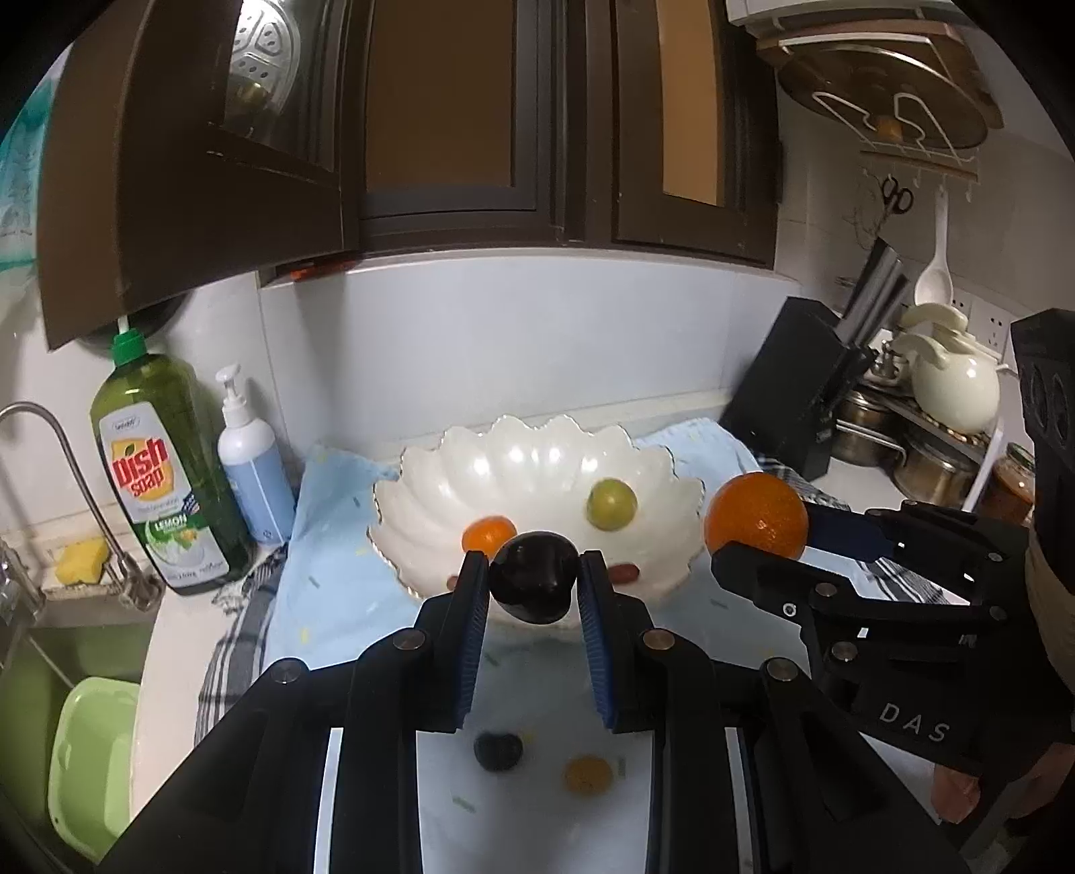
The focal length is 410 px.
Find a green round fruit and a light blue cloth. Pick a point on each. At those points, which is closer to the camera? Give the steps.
Green round fruit: pixel (610, 505), depth ≈ 37.1 cm
Light blue cloth: pixel (341, 599), depth ≈ 31.4 cm
Comparison: 31.4 < 37.1
Closer: light blue cloth
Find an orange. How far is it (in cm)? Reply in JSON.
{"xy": [756, 508], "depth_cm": 13.5}
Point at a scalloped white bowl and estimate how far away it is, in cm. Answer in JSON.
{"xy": [535, 477], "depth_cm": 44.8}
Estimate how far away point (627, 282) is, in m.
0.451
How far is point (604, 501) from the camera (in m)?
0.374
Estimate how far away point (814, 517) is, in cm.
14.2
